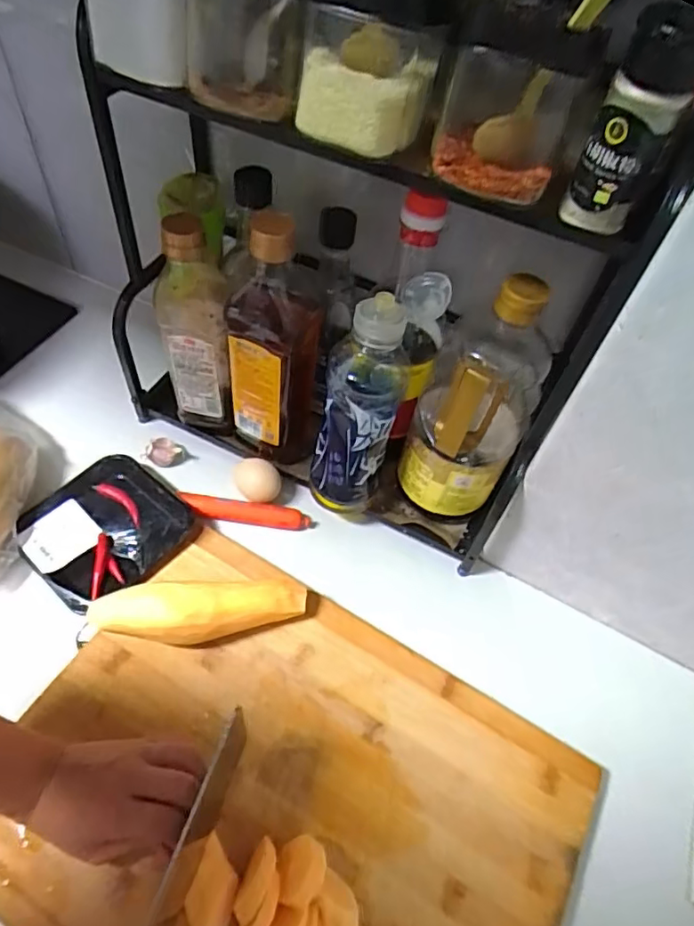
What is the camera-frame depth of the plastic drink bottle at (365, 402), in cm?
51.2
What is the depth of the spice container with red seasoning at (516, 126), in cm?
33.3
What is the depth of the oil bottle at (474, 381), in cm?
50.8
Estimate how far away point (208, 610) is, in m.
0.467
